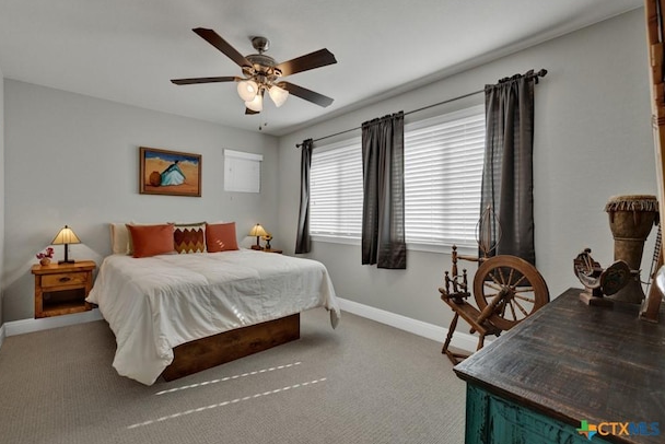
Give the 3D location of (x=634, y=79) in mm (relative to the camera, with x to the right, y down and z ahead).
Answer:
(1976, -935, 2083)

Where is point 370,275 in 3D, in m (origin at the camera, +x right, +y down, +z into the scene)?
(0.45, 0.64, 3.80)

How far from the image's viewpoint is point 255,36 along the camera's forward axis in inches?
93.9

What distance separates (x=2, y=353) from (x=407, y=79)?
14.6 ft

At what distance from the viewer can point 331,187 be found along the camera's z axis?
4393 mm

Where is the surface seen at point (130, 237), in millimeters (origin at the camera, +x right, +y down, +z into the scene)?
(-2362, 183, 3607)

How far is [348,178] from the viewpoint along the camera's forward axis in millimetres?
4147

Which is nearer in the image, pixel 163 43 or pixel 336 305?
pixel 163 43

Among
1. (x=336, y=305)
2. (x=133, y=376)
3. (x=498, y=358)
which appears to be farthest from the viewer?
(x=336, y=305)

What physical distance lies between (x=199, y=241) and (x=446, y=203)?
9.76 ft

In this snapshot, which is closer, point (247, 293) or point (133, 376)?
point (133, 376)

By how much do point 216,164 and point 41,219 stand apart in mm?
2085

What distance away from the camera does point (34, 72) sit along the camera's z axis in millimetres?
2995

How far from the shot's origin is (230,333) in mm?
2554

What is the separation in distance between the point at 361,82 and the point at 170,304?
2.70 meters

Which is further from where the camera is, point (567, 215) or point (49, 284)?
point (49, 284)

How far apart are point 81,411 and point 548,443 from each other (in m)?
2.43

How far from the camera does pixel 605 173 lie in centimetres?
220

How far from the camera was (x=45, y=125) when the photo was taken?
10.9 ft

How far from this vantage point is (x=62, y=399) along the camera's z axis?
1.99 m

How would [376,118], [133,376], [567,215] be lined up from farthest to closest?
[376,118] > [567,215] > [133,376]

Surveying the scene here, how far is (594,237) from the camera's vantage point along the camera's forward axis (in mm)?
2235

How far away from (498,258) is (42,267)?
13.7 ft
